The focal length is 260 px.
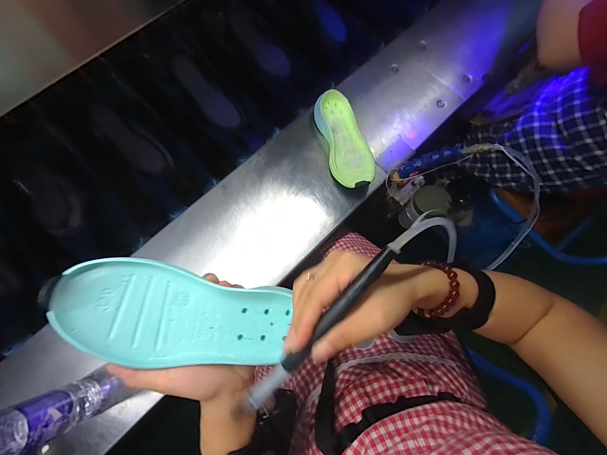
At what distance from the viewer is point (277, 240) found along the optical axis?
52.0cm

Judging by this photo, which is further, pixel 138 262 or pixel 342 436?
pixel 342 436

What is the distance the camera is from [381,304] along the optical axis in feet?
0.63

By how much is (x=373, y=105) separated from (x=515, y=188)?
489 millimetres

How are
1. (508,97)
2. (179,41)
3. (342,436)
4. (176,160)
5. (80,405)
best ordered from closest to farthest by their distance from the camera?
(342,436) → (80,405) → (176,160) → (179,41) → (508,97)

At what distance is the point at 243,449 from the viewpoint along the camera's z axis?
0.25m

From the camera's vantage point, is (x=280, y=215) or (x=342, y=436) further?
(x=280, y=215)

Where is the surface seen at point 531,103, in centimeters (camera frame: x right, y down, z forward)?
(59.9, -32.6, 68.7)

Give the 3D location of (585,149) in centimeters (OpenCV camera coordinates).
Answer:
(62.9, -17.3, 58.5)

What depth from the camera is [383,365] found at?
0.35 metres

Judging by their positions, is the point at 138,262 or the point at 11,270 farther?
the point at 11,270

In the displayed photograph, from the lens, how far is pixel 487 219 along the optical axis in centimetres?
105.6

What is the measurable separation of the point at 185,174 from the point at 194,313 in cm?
47.6

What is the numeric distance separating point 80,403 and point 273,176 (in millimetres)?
499

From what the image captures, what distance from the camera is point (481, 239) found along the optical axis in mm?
1068

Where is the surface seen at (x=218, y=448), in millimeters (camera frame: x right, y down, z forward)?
(-78, 203, 240)

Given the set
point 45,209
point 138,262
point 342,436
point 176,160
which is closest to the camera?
point 138,262

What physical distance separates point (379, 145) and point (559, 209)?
1.896ft

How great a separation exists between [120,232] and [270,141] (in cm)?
38.0

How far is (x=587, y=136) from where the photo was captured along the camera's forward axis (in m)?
0.57

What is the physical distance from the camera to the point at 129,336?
22.6 cm

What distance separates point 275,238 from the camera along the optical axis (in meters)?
0.52

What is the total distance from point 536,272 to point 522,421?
0.68 meters
